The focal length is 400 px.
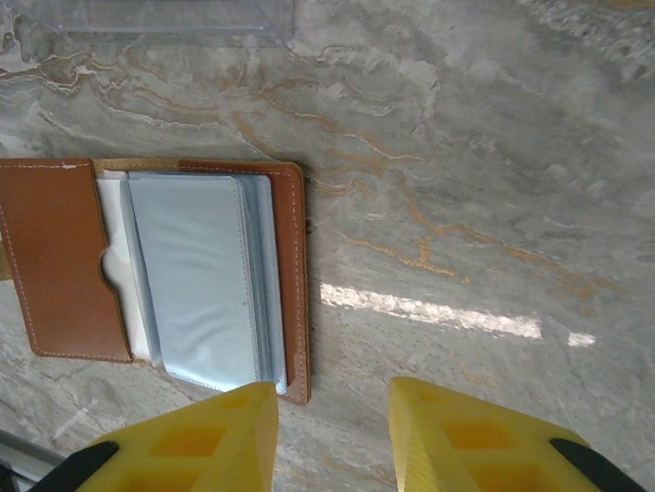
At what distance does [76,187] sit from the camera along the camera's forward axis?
0.585ft

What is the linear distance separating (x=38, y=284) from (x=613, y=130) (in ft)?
0.82

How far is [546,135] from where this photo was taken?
0.12 metres

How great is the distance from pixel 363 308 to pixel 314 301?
0.83 inches

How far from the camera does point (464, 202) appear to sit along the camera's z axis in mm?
131

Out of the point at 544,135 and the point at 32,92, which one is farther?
the point at 32,92

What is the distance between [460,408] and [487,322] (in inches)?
2.94

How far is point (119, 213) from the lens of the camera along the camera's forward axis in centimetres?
17.7

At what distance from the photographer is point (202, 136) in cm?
16.0

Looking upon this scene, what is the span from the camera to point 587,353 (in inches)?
5.17

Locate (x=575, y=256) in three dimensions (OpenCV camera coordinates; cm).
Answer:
(7.7, 0.3, 12.4)

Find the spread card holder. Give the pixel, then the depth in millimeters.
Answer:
[61,267], 194 millimeters

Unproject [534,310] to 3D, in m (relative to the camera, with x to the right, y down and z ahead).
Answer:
(0.069, 0.021, 0.133)

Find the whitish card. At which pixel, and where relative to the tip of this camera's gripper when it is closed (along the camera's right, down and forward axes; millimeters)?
(111,246), offset (-103, -35, 93)

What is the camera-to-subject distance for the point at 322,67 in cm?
13.4

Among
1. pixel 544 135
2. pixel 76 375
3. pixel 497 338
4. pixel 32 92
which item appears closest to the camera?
pixel 544 135

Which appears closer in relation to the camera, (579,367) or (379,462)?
(579,367)

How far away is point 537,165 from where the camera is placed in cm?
11.9
